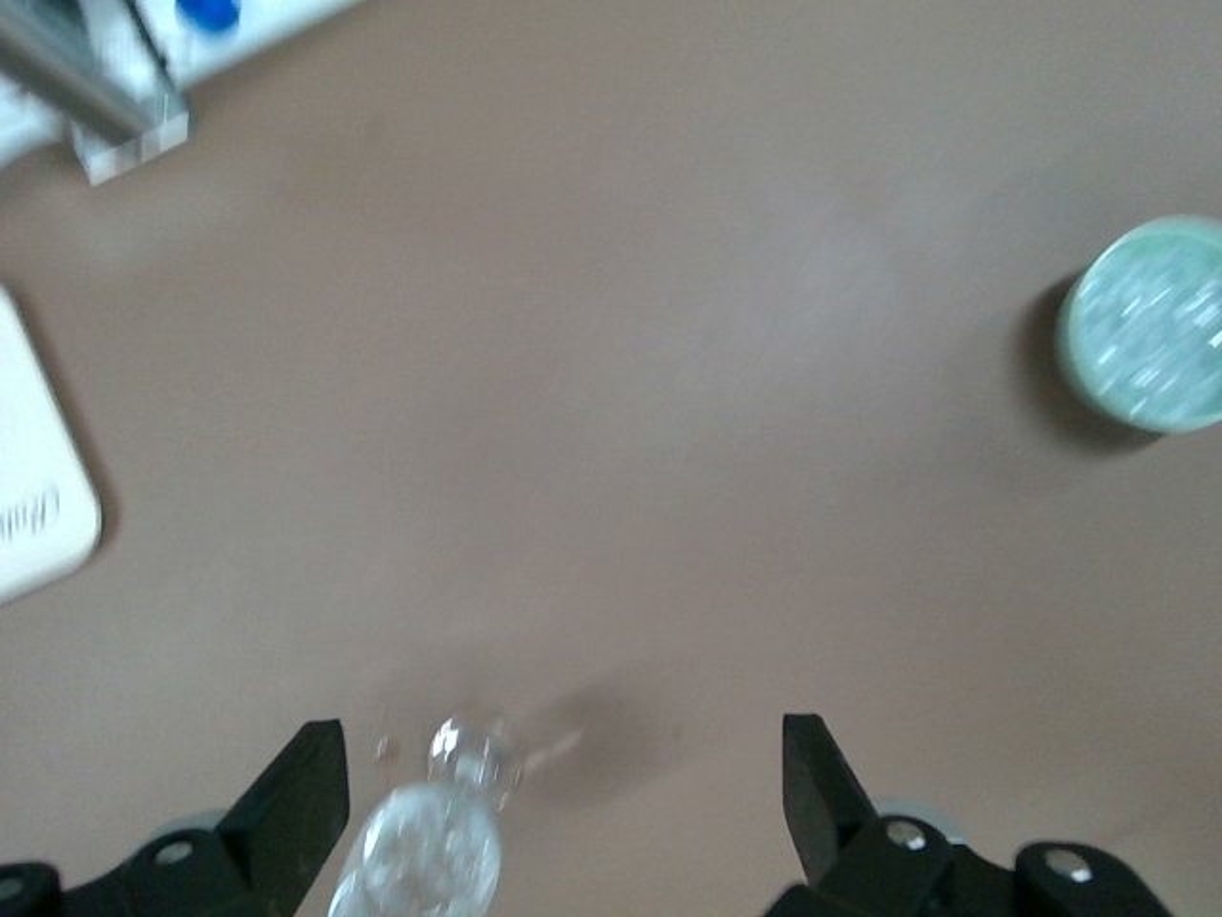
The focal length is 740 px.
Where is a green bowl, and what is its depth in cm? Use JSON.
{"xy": [1146, 350], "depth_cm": 49.4}
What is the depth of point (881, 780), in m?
0.527
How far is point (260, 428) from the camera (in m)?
0.532
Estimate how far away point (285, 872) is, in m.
0.121
